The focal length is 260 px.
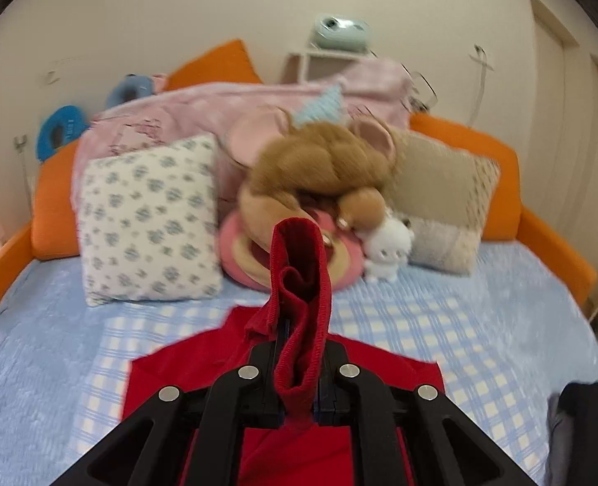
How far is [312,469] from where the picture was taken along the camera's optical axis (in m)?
0.240

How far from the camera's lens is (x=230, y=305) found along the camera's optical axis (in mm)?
536

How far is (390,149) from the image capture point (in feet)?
1.868

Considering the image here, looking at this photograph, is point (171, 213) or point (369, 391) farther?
point (171, 213)

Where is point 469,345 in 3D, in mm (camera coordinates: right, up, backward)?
(374, -216, -430)

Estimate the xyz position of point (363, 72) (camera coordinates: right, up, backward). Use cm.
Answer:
(20.3, 53.7, -64.9)

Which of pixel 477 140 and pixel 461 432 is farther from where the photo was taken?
pixel 477 140

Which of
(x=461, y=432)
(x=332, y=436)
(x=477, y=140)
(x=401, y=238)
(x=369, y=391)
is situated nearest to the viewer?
(x=461, y=432)

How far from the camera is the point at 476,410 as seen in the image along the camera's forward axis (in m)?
0.291

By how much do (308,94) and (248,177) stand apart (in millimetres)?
324

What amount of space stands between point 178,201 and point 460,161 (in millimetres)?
704

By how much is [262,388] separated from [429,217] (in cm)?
62.4

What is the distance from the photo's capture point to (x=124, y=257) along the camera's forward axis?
47.2cm

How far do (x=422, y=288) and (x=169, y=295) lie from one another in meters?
0.622

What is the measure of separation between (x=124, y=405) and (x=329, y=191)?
0.570 m

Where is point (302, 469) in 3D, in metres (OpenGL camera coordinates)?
(0.008, -0.302, -0.240)

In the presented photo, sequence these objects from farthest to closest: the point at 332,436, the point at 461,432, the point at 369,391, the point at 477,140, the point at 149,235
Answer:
the point at 477,140 > the point at 149,235 > the point at 332,436 > the point at 369,391 > the point at 461,432

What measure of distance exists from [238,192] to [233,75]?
43.0cm

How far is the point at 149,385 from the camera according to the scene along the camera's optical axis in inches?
13.38

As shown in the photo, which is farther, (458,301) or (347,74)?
(347,74)

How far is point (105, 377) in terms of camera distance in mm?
340

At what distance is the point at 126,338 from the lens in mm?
422

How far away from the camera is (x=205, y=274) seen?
1.781ft
